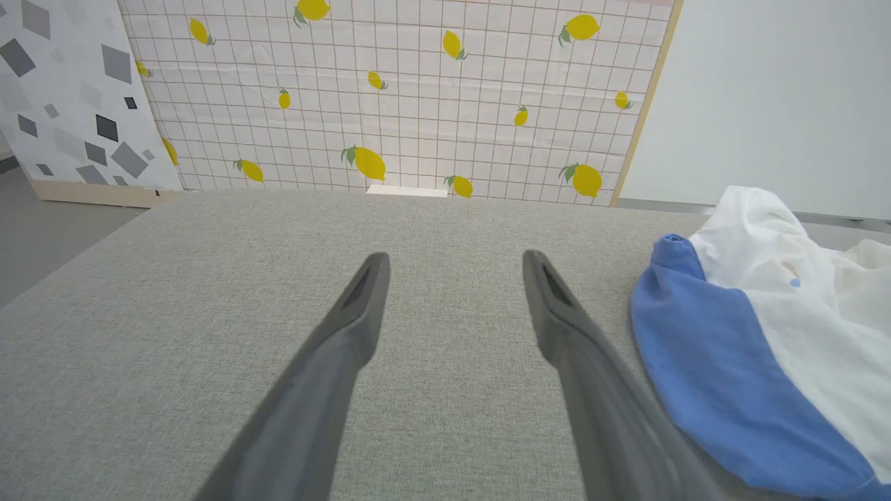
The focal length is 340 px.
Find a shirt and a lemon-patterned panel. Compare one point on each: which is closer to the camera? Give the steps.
Shirt: pixel (765, 333), depth ≈ 18.3 cm
Lemon-patterned panel: pixel (418, 90), depth ≈ 81.0 cm
Compare the depths: 18.3 < 81.0
Closer to the camera: shirt
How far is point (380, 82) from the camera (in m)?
0.803
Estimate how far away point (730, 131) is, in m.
0.984
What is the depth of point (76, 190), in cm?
99.6
